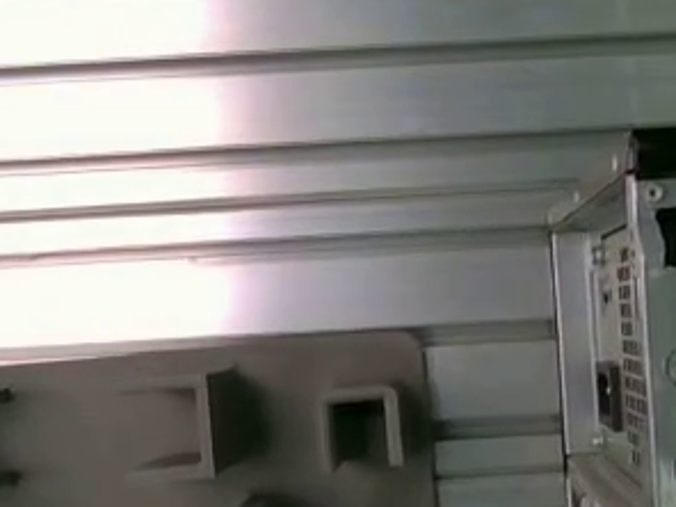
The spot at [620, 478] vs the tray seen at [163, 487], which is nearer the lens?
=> spot at [620, 478]
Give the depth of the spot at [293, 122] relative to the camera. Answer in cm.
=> 39.0
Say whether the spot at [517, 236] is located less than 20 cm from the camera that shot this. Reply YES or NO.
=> NO
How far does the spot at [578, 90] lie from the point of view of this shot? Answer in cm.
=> 37.6
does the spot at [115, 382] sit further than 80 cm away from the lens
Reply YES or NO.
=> NO
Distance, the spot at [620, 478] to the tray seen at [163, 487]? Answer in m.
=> 0.186
